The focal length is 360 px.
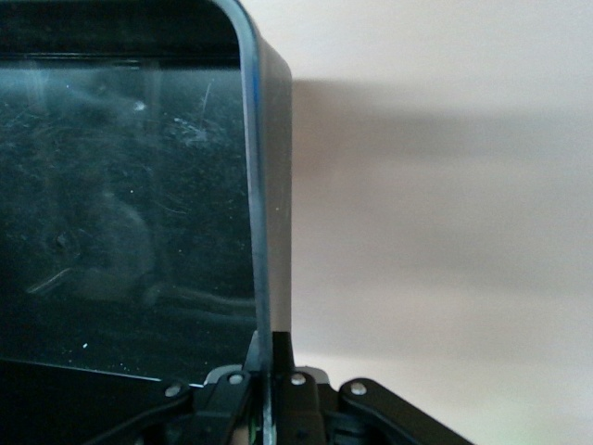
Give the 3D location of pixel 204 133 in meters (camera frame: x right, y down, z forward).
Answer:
(-0.055, -0.052, 0.209)

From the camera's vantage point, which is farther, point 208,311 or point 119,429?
point 208,311

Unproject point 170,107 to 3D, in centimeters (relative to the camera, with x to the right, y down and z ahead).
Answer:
(-7.4, -6.7, 20.6)

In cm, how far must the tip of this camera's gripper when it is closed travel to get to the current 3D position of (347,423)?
6.2

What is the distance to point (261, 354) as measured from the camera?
12.2 centimetres

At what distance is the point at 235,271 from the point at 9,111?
0.17 meters

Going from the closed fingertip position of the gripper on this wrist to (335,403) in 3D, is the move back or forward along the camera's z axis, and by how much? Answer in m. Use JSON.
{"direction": "back", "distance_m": 0.051}

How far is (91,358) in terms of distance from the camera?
26.7 centimetres

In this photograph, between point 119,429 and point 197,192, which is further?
point 197,192

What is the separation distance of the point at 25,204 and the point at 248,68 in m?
0.23

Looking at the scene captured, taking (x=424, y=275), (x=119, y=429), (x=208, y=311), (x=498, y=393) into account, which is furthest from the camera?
(x=498, y=393)

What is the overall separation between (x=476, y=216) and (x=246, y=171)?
0.21m

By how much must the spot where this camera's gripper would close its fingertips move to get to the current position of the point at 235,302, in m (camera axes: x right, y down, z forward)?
(-0.031, -0.007, 0.077)

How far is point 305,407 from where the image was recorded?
100 millimetres

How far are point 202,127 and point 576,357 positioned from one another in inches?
16.65

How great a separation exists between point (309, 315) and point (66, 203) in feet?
0.75

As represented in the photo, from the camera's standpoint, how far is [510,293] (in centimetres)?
33.6

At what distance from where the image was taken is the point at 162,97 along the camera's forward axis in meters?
0.20

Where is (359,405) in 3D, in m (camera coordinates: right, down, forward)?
(0.018, 0.053, 0.104)

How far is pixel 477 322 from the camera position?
1.156 feet

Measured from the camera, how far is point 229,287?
23.8cm

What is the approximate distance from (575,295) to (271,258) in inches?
13.70

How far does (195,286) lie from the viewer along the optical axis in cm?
24.1

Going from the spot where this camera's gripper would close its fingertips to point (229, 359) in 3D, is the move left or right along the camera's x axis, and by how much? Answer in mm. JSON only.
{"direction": "left", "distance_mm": 38}

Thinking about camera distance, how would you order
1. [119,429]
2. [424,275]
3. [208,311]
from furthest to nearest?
[424,275] → [208,311] → [119,429]

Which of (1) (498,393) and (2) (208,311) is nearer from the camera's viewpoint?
(2) (208,311)

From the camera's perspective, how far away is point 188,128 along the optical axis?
0.21 meters
